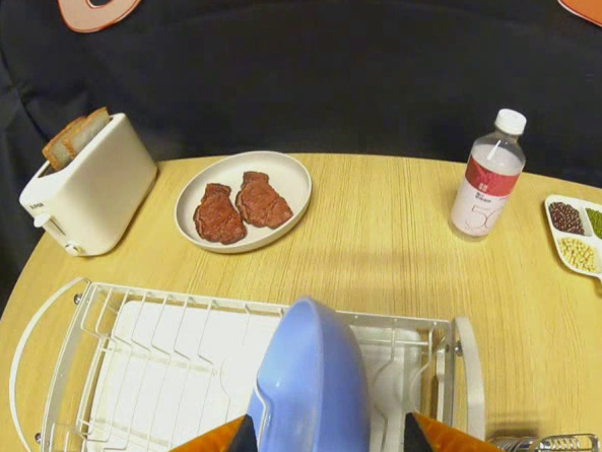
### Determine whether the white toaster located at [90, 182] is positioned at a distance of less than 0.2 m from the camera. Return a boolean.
False

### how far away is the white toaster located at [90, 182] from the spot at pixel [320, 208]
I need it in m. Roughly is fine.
About 0.31 m.

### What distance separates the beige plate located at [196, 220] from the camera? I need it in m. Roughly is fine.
About 0.43 m.

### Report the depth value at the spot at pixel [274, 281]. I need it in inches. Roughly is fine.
About 14 in.

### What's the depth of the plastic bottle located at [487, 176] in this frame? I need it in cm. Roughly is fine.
About 29 cm.

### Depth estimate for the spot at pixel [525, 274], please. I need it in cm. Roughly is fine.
About 32 cm.

